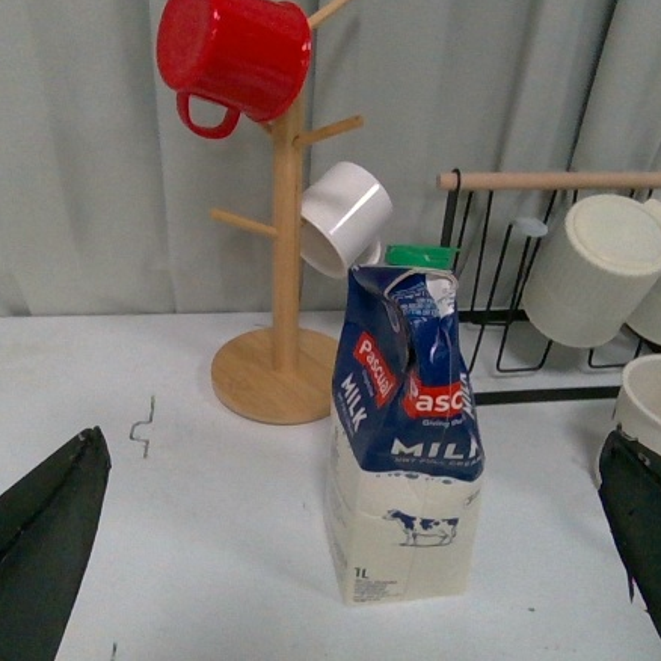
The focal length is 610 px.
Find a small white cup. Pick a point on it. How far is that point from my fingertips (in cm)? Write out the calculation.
Where the fingertips would meet: at (341, 435), depth ≈ 10.2 cm
Small white cup: at (608, 252), depth ≈ 40.9 cm
Ahead = object depth − fingertip depth = 40.9 − 10.2 = 30.7 cm
Right of the fingertips ≈ 21.0 cm
Down from the fingertips ≈ -5.9 cm
Total distance = √(ahead² + right² + down²) = √(30.7² + 21.0² + (-5.9)²) = 37.7 cm
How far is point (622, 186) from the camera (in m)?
0.475
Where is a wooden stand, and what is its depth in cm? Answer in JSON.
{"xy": [269, 373], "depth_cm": 50.9}
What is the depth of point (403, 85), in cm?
47.6
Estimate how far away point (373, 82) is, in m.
0.471
